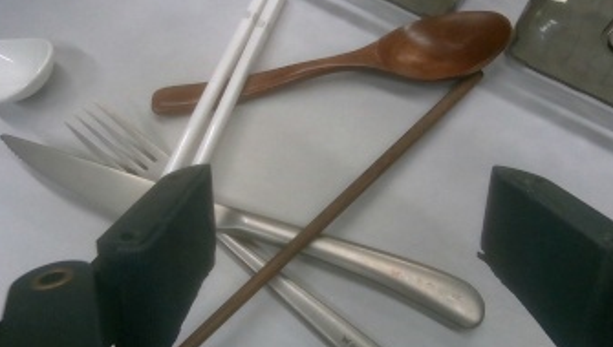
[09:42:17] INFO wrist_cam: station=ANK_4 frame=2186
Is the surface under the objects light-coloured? Yes, the surface is a pale white or grey.
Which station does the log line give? ANK_4
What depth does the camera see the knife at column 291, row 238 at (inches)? 6.8
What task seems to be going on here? Picking up or sorting utensils
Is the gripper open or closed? The gripper is open.
